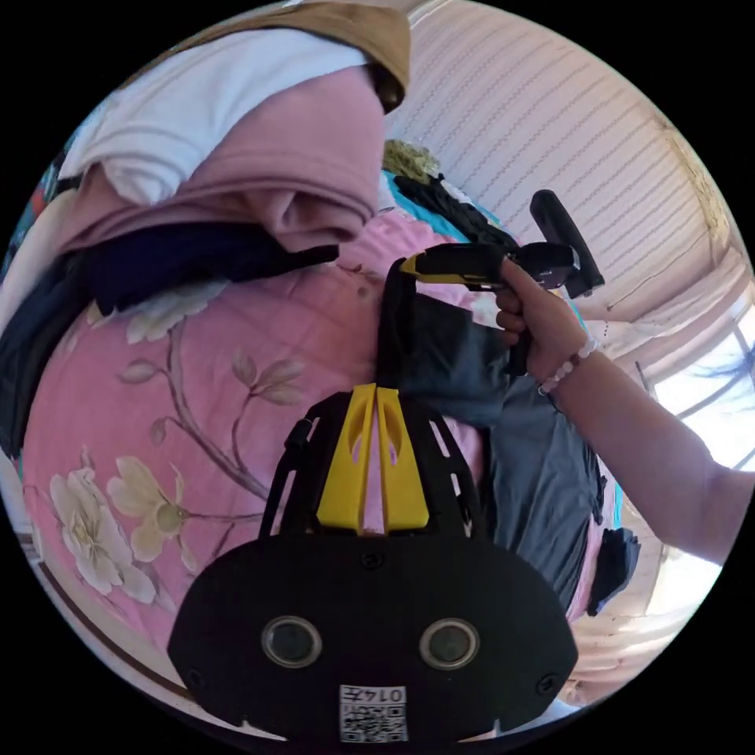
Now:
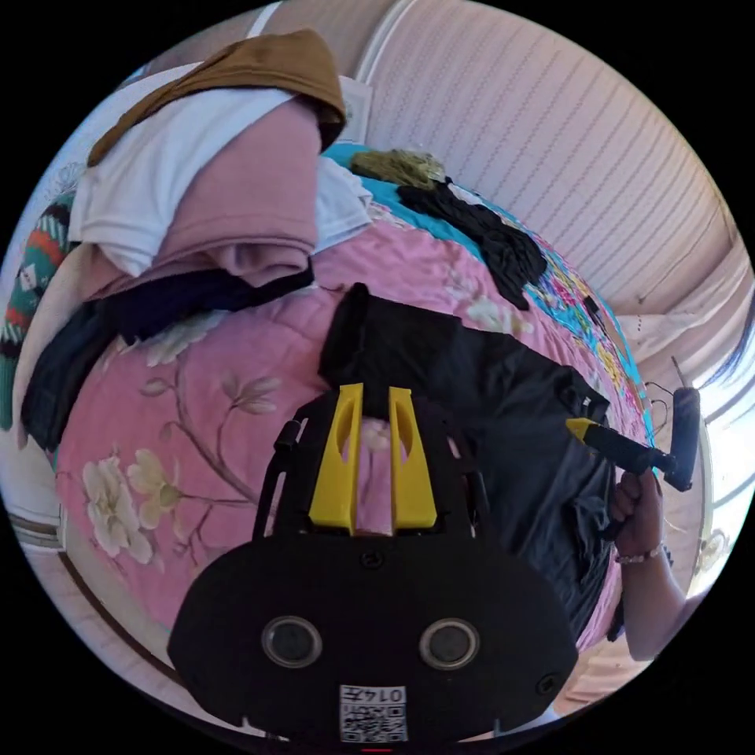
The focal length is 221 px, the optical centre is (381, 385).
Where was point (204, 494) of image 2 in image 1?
[221, 511]
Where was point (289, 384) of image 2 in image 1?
[314, 370]
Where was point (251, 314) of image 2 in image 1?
[260, 287]
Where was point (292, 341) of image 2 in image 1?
[311, 322]
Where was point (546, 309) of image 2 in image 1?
hidden
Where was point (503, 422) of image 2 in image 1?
[507, 413]
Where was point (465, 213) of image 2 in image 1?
[458, 211]
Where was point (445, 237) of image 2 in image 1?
[442, 231]
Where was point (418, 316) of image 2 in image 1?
[433, 307]
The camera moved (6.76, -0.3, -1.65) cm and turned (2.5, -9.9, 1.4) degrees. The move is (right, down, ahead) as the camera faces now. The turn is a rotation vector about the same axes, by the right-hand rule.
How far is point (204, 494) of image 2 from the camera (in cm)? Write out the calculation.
Match in image 1: (221, 511)
Lens distortion: too large to triangulate
Depth by eye ≈ 14.1 cm
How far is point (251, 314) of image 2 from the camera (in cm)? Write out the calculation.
Match in image 1: (260, 287)
Lens distortion: too large to triangulate
Depth by eye ≈ 23.6 cm
